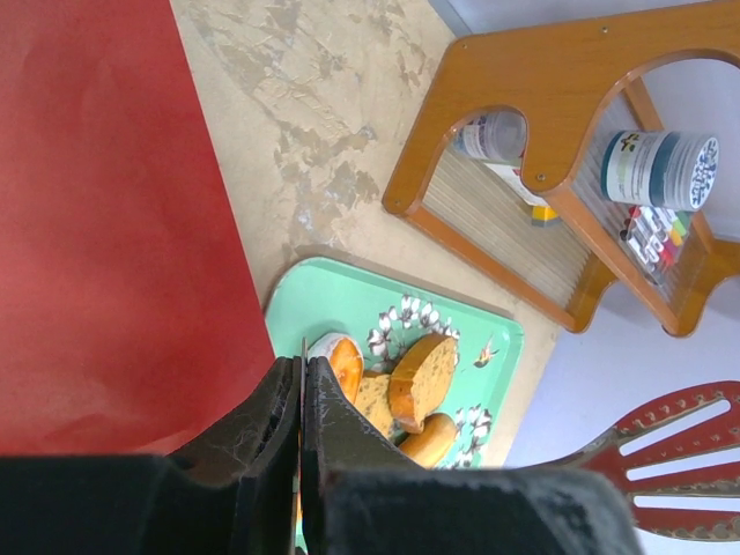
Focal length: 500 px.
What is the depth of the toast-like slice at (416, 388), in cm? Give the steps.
Physical size ≈ 11.6 cm
Edge pixels: (395, 419), (451, 337)
Size in pixels = √((451 - 395)² + (419 - 337)²) = 99 px
Distance from the camera = focal length · physical size / size in pixels = 500 · 11.6 / 99 = 58.6 cm
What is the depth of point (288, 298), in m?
0.452
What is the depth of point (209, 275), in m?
0.324
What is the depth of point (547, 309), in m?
0.729
